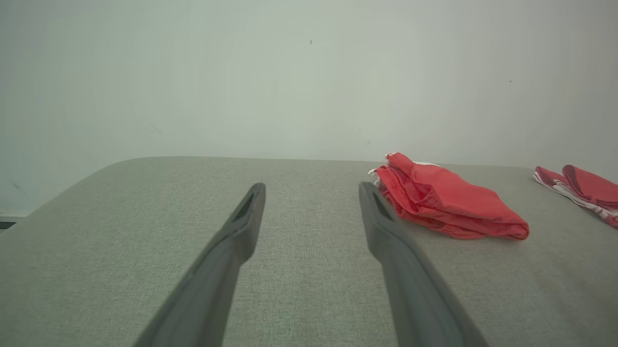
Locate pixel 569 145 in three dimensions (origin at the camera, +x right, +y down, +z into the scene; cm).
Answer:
(87.4, -13.1, 73.4)

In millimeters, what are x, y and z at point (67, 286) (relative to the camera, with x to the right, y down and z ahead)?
(-238, 101, 212)

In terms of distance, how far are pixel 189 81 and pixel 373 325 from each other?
651 millimetres

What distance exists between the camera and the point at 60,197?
35.9 cm

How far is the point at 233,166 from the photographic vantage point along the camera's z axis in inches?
17.94

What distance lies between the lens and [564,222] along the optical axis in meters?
0.35

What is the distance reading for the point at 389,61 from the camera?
0.59 meters

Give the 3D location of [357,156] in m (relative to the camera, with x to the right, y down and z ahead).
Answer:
(0.143, -0.084, 0.705)

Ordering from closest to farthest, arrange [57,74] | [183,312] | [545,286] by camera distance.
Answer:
1. [183,312]
2. [545,286]
3. [57,74]

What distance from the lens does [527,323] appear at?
0.21 metres

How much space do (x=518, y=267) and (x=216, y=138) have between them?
0.68 m

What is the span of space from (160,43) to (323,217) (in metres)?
0.58

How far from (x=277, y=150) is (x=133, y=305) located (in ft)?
1.72

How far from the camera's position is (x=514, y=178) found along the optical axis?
499 millimetres

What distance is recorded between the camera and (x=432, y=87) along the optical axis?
62.9 centimetres

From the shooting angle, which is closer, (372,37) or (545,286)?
(545,286)

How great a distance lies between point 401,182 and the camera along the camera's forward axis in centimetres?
32.1

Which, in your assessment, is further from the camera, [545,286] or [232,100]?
[232,100]

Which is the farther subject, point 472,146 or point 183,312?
point 472,146

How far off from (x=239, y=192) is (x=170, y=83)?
1.392 feet

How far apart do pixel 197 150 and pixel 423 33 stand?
675 mm

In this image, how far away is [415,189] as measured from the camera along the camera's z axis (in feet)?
0.97

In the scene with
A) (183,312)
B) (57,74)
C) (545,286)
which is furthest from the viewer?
(57,74)
